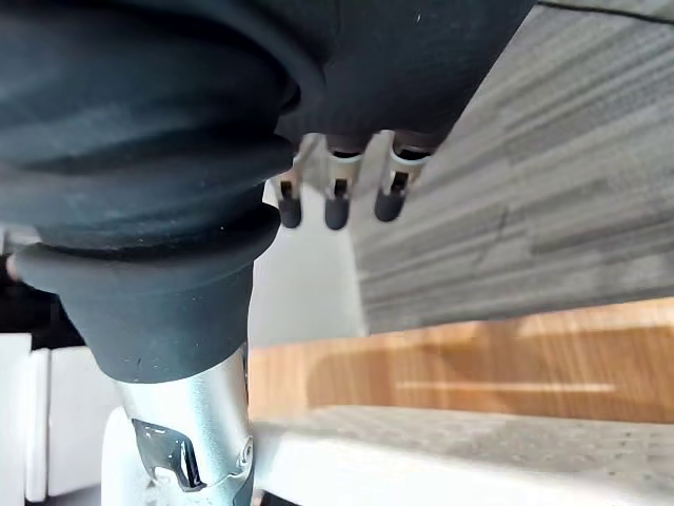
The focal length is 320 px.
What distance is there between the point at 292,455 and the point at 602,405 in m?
0.167

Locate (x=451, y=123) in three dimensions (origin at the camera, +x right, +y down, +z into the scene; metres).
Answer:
(0.034, -0.039, 0.088)

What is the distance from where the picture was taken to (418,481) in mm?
80

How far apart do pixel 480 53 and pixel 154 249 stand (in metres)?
0.072

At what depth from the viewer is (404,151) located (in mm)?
126

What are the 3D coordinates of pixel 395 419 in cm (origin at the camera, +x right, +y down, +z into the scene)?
(3.3, 7.4, 15.4)

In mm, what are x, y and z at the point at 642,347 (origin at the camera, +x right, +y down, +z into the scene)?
(161, 42, 161)

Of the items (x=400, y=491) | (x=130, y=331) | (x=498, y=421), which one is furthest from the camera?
(x=498, y=421)

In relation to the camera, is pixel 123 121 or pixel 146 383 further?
pixel 146 383

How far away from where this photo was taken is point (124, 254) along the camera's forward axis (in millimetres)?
58

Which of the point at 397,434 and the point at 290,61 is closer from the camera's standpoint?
the point at 290,61

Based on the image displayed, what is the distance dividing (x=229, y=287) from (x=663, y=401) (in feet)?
0.683

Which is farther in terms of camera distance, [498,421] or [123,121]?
[498,421]

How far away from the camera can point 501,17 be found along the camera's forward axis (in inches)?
2.51

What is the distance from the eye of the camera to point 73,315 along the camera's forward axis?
80 mm

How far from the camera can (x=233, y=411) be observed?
10.1 centimetres

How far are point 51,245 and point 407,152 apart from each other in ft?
0.378

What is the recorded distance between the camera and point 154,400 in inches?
3.71

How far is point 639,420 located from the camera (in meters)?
0.154

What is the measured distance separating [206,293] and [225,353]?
22 mm

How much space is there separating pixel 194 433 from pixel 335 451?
5.4cm

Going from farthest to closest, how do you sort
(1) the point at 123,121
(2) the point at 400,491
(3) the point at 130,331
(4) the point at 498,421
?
(4) the point at 498,421 > (2) the point at 400,491 > (3) the point at 130,331 > (1) the point at 123,121

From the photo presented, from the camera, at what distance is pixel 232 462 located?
0.352 feet
